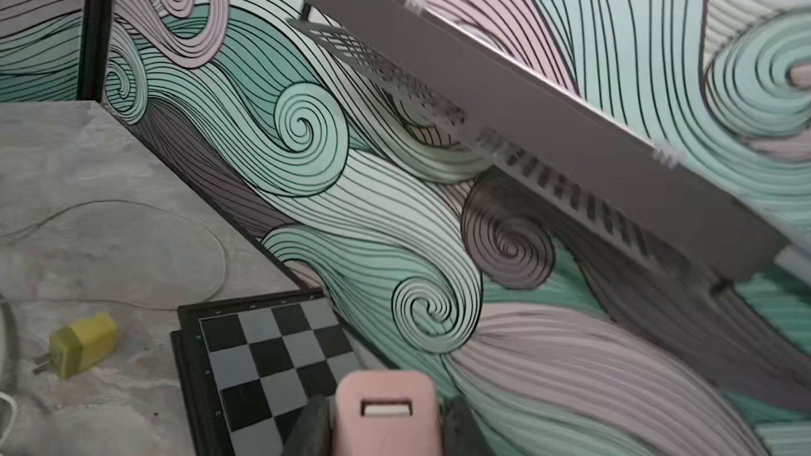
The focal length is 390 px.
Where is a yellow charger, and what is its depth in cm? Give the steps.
Pixel: (85, 340)
Edge pixels: (65, 326), (85, 368)
Apparent size = √((85 − 65)² + (368 − 326)²) = 47 px
Physical size ≈ 4.3 cm
Distance = focal length × physical size ÷ apparent size = 390 × 4.3 ÷ 47 = 35.7 cm
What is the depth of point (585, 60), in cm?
39.3
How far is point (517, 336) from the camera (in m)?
0.492
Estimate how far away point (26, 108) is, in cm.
64.3
